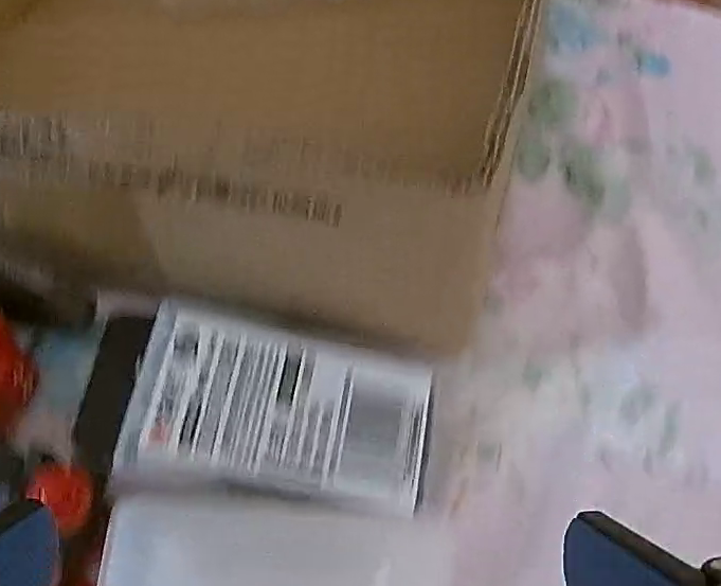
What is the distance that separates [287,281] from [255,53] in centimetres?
14.0

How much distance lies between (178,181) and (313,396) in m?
0.070

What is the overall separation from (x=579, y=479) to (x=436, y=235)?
0.086 meters

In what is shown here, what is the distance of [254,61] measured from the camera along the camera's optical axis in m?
0.320

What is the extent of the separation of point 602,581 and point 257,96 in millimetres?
241

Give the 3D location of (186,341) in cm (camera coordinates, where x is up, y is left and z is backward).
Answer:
(-1.4, 4.9, -22.1)

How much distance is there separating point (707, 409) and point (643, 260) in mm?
61

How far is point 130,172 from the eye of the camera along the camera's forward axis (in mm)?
208

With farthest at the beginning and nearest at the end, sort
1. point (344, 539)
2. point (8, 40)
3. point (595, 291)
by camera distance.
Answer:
point (8, 40), point (595, 291), point (344, 539)

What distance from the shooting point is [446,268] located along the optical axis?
0.672ft

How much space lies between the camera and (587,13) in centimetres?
36.3

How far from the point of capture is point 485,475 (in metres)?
0.223

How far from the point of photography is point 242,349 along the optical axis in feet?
0.732

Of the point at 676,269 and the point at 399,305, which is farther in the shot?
the point at 676,269

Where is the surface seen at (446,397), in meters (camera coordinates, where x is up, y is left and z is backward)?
(-0.032, -0.026, -0.238)

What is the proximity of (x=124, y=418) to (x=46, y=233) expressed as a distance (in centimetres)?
6.8

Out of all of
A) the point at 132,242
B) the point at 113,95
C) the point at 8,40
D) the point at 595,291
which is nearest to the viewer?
the point at 132,242

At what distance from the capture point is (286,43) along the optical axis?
32.8 cm

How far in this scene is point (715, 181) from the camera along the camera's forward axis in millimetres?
294

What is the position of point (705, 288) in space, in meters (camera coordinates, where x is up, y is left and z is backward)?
(0.003, -0.123, -0.262)

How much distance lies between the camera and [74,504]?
0.189 metres

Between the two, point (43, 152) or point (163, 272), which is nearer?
point (43, 152)

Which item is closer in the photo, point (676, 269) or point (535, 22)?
point (535, 22)
